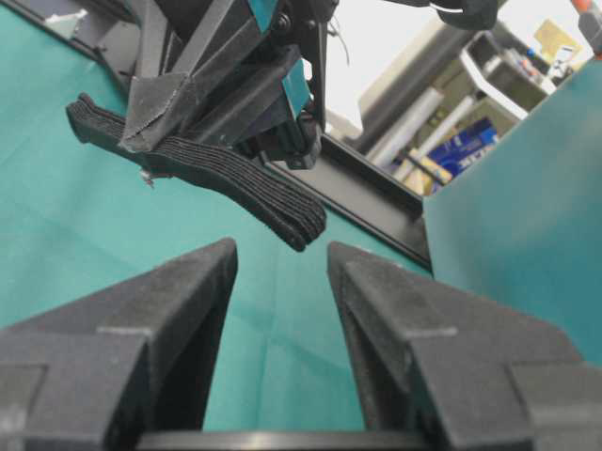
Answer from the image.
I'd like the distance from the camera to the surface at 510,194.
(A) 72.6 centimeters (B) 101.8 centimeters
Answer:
(A)
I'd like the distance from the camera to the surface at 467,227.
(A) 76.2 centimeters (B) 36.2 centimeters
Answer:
(A)
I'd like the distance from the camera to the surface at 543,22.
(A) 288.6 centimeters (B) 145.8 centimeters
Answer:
(A)
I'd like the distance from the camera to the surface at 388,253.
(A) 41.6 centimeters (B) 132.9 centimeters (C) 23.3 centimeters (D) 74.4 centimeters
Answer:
(D)
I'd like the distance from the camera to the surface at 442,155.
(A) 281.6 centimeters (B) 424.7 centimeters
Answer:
(A)
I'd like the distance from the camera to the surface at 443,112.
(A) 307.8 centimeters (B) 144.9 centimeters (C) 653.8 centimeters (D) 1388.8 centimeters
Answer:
(A)
